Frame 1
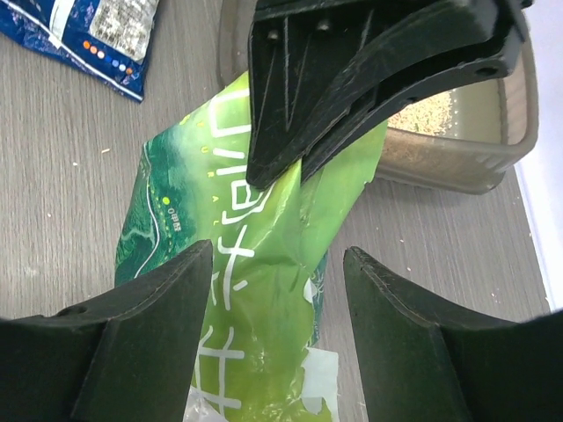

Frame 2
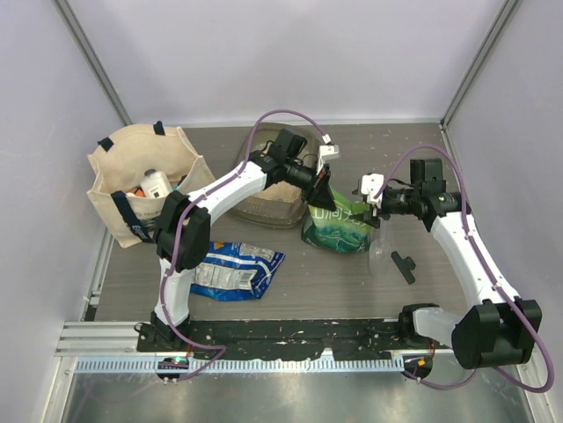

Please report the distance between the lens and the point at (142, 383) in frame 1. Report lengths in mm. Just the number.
79

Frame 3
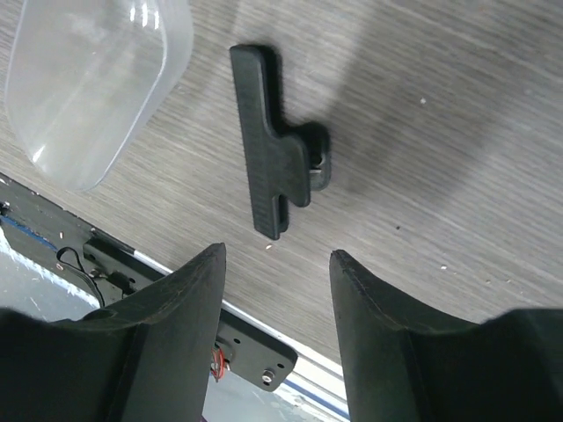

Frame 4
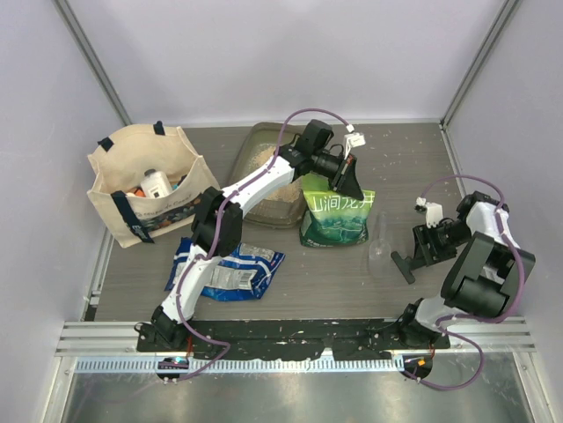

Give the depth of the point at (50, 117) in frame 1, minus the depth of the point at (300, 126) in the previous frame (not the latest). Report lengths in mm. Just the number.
145

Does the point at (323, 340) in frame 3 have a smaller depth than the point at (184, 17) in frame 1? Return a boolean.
true

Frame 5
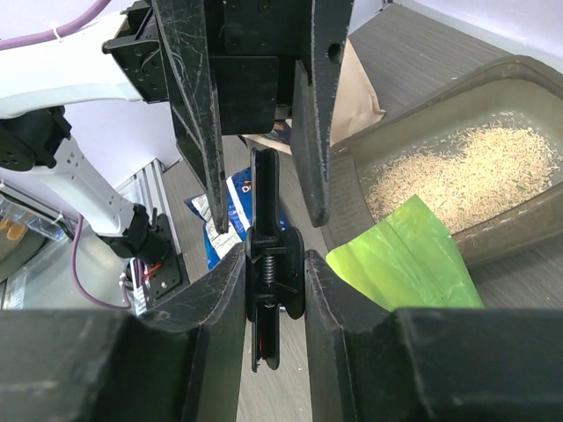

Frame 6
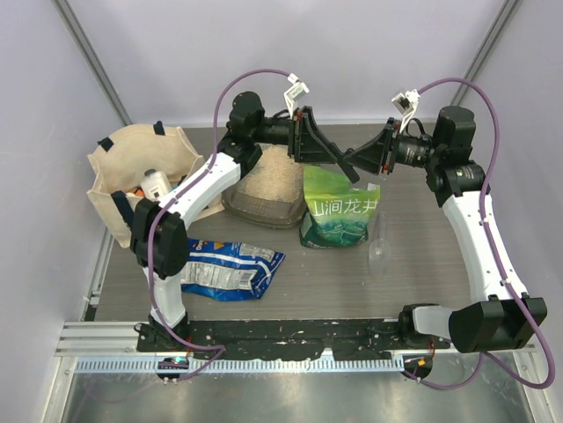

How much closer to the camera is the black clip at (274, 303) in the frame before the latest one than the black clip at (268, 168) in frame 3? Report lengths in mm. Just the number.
29

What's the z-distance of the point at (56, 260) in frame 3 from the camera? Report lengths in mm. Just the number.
327

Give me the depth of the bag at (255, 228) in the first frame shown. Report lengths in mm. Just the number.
164

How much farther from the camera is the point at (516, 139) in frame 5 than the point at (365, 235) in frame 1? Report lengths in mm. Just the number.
99

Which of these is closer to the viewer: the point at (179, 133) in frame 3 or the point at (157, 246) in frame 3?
point at (179, 133) in frame 3

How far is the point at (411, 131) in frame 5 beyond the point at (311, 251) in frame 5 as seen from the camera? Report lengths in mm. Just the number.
419

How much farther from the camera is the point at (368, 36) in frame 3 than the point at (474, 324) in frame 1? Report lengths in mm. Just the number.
65

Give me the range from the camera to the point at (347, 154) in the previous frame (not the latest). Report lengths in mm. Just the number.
535

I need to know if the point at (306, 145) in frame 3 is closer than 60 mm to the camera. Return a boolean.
false

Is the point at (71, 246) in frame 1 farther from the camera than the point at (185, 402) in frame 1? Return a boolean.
true

